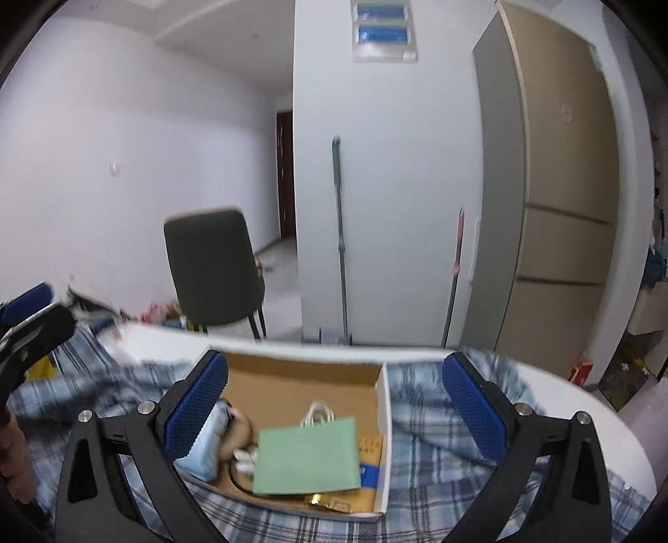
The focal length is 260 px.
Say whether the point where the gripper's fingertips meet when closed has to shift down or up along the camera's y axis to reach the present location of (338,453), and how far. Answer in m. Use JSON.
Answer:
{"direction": "down", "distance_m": 0.107}

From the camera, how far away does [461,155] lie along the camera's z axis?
1023 mm

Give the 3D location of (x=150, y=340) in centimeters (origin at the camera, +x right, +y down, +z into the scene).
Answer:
(-35.6, 12.0, 39.9)

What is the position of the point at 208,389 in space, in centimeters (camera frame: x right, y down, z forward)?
(-5.0, 4.4, 8.7)

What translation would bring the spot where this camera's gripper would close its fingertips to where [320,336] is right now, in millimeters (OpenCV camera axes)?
(-76, 321, 1431)

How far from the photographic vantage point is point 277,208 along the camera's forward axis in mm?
4078

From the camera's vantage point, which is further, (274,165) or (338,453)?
(274,165)

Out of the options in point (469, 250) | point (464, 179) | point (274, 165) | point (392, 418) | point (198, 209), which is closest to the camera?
point (392, 418)

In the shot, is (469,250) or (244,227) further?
(469,250)

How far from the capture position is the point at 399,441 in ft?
0.765

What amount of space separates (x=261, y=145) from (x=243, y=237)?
2.953 meters

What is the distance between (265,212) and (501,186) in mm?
3363

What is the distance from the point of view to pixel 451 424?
8.69 inches

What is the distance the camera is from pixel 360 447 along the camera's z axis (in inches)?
7.99

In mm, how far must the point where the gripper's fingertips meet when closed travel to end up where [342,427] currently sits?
116

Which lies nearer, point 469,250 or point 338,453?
point 338,453

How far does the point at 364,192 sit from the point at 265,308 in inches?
53.72

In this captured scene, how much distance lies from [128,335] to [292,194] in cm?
384.7

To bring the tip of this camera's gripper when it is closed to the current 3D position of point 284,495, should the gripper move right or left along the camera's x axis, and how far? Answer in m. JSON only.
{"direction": "left", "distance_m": 0.046}

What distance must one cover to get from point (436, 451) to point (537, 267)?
0.790 m

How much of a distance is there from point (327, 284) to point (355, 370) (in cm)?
112.5

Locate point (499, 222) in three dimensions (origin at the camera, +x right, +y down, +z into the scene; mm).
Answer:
(683, -230, 872)

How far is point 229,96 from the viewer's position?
2.264 metres

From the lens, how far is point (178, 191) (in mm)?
1897

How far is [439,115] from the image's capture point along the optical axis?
973 millimetres

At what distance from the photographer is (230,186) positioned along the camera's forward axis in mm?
2712

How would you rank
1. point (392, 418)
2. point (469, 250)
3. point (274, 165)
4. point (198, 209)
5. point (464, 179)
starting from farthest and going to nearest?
1. point (274, 165)
2. point (198, 209)
3. point (469, 250)
4. point (464, 179)
5. point (392, 418)
